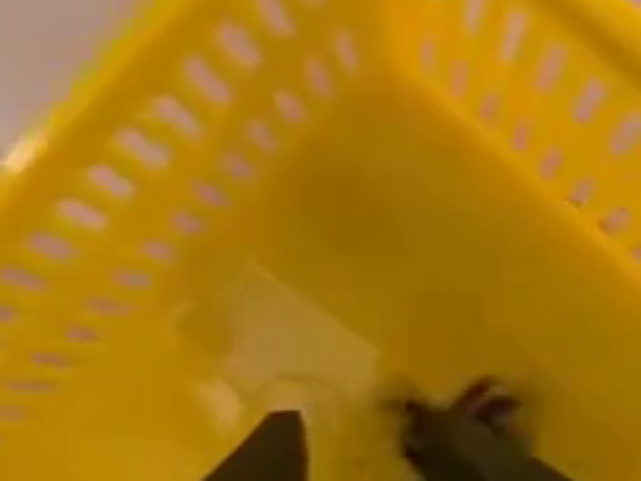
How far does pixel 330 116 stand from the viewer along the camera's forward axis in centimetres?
15.8

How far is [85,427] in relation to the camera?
0.162 meters

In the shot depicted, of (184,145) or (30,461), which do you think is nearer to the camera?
(184,145)

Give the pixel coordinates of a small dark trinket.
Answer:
(472, 401)

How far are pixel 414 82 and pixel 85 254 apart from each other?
0.216ft

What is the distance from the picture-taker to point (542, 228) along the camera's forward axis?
151 millimetres

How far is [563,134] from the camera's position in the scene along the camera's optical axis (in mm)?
131

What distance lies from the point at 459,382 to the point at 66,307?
7.0 cm

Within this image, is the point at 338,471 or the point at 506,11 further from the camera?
the point at 338,471

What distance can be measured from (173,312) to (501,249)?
6.2 cm

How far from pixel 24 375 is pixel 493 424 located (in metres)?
0.084

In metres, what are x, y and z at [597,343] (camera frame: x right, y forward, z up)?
(0.048, 0.147, -0.018)

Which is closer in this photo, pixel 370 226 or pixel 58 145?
pixel 58 145

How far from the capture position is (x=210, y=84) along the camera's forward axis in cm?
13.1

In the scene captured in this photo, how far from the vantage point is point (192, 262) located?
16.0 centimetres

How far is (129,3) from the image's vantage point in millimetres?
177

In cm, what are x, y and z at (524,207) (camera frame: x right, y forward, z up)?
(3.6, 15.2, 0.6)

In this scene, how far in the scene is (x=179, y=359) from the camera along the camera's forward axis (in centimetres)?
16.1
